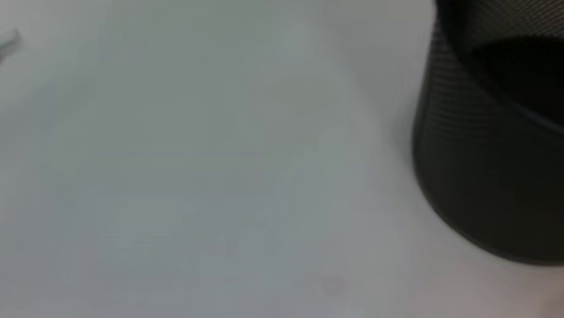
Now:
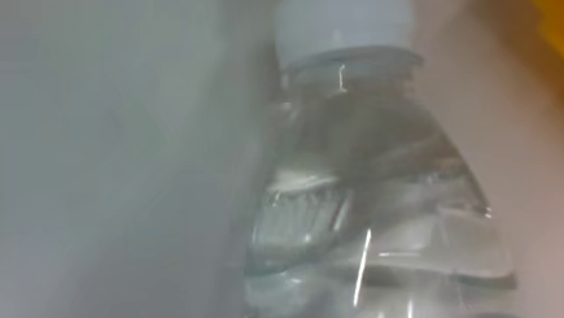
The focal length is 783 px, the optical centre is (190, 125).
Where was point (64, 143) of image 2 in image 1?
out of view
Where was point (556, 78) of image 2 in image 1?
out of view
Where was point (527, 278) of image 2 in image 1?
out of view
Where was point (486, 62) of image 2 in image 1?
out of view
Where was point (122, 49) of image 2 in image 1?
out of view
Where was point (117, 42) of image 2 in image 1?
out of view
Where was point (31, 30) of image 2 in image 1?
out of view
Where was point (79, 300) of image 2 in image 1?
out of view
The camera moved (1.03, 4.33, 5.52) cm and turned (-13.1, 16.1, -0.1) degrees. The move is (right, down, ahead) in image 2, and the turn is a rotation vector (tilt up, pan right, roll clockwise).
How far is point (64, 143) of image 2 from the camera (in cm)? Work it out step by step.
Same point in image 1: out of view, so can't triangulate
Depth by eye ≈ 20.2 cm
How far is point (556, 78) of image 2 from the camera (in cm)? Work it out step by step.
Same point in image 1: out of view, so can't triangulate
Depth by eye ≈ 21.7 cm
